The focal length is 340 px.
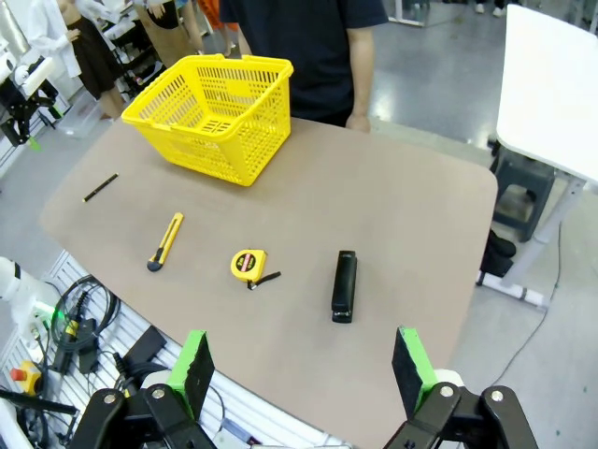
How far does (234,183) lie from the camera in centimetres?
75.3

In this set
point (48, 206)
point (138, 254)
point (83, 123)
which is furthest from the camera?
point (83, 123)

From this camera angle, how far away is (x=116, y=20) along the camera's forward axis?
1.80m

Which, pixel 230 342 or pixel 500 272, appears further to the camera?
pixel 500 272

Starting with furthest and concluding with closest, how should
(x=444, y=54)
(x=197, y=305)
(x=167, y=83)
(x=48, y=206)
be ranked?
(x=444, y=54) → (x=48, y=206) → (x=167, y=83) → (x=197, y=305)

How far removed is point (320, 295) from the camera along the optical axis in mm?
576

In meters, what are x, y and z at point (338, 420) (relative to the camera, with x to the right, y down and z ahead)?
(0.060, 0.282, 0.460)

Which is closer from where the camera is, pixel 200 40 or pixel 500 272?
pixel 500 272

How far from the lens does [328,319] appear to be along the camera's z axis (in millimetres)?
550

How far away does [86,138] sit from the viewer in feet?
8.79

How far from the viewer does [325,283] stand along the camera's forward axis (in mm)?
585

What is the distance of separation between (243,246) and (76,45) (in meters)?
2.06

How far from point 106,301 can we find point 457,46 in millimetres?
3187

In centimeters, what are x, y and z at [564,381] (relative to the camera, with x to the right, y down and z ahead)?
(119.3, 66.0, 108.3)

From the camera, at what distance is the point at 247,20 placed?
808 mm

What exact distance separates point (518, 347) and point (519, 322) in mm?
120

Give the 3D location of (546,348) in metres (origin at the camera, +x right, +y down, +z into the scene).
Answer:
(1.117, 0.516, 1.188)

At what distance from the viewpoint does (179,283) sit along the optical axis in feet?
2.10

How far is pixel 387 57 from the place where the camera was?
2.52 metres

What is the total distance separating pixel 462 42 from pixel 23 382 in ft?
12.02

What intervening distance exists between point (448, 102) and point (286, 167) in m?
1.90

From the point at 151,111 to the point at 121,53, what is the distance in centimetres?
253.3
